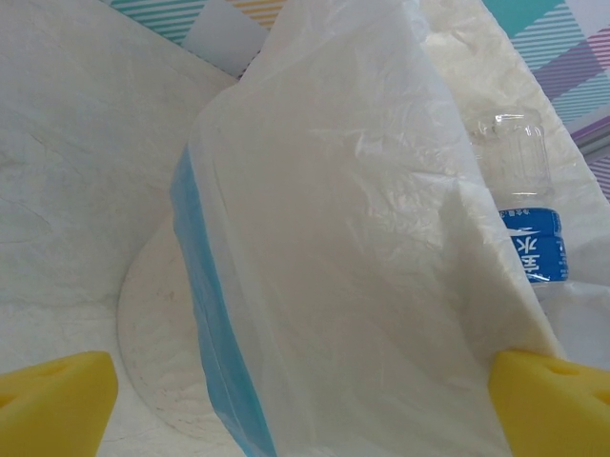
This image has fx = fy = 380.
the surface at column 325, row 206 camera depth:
4.6 in
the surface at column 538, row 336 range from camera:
3.5 in
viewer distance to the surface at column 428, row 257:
4.0 in
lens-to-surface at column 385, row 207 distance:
4.2 in
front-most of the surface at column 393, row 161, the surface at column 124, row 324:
the surface at column 393, row 161
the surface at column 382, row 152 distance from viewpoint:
4.3 in
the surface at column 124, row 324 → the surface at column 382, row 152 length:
10.5 in
